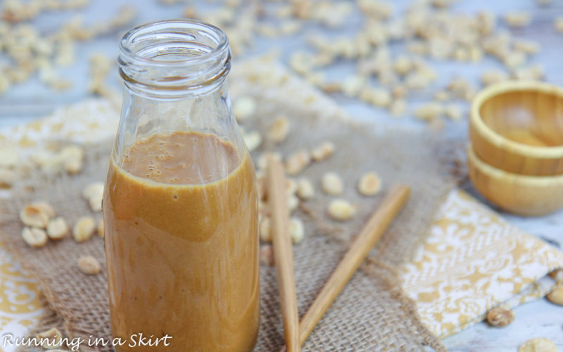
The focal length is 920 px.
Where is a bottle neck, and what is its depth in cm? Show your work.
Position in the image: (174, 59)
Opposite edges: (119, 63), (230, 56)
Span in the image = sqrt((230 - 119)^2 + (63 - 56)^2) = 111 px
Real span ≈ 4.4 cm
Distance from the camera = focal length * real span / span in the image = 920 * 4.4 / 111 = 36.5 cm
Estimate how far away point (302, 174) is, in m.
0.543
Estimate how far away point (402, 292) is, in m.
0.450
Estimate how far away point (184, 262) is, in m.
0.376
